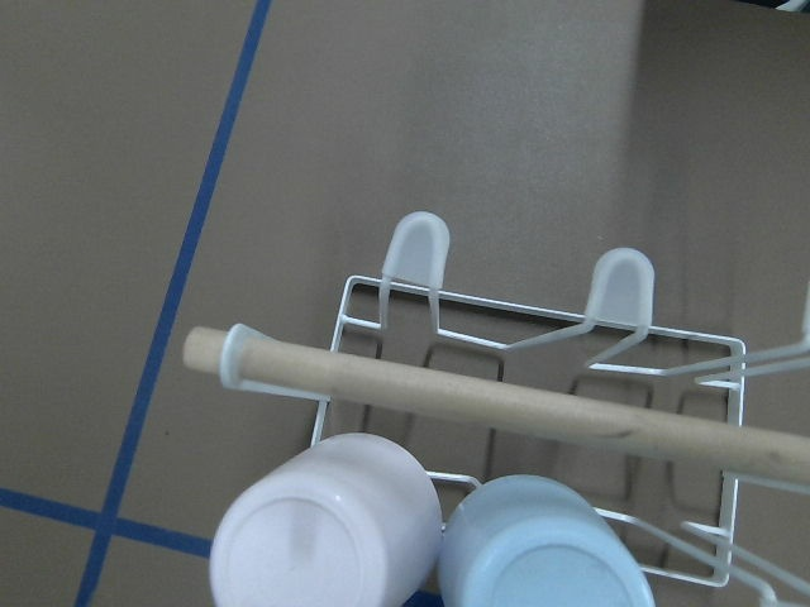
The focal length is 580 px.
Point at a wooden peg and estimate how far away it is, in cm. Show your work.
Location: (506, 407)
Opposite edges: (522, 433), (530, 388)
Apparent size = sqrt((530 - 522)^2 + (433 - 388)^2) = 46 px
Real size ≈ 1.3 cm
Depth = focal length * real size / apparent size = 580 * 1.3 / 46 = 16.4 cm
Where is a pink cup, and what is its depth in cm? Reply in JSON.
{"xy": [323, 533], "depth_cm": 17.7}
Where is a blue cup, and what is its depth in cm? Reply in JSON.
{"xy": [544, 550], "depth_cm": 17.2}
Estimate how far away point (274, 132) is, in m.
0.38
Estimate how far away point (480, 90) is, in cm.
38.0
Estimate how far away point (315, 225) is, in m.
0.37
